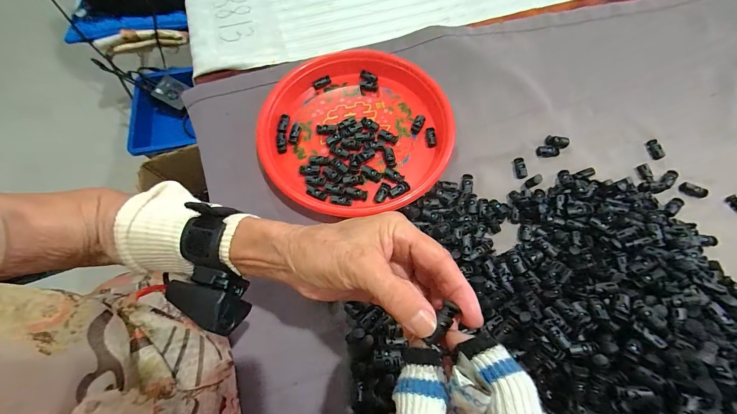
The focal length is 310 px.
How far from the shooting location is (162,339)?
0.302 meters

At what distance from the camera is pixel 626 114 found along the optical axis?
444 mm

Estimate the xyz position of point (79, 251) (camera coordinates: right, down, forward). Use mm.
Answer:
(-235, 37, 252)

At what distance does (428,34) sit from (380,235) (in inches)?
16.45

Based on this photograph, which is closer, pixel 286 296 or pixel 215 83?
pixel 286 296

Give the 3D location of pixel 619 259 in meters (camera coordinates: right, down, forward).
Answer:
(0.274, 0.057, 0.337)

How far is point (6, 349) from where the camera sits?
17.5 cm

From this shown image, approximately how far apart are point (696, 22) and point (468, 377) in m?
0.724

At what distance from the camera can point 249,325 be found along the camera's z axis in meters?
0.347

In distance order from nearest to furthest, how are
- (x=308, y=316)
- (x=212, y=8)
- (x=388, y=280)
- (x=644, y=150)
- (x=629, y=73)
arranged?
(x=388, y=280) → (x=308, y=316) → (x=644, y=150) → (x=629, y=73) → (x=212, y=8)

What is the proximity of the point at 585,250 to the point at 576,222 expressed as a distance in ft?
0.111

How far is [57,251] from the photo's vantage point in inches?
9.26

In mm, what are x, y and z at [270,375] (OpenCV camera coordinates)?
(-105, 181, 333)

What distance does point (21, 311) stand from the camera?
0.191 m

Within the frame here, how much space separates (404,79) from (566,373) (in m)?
0.401

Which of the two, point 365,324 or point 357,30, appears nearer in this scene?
point 365,324

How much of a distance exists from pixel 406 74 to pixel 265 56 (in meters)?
0.232

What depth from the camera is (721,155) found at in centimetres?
41.5

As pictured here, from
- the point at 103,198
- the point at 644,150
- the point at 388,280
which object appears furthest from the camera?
the point at 644,150

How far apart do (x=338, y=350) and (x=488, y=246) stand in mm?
207

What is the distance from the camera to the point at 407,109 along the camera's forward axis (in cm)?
45.2

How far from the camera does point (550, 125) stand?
432 mm
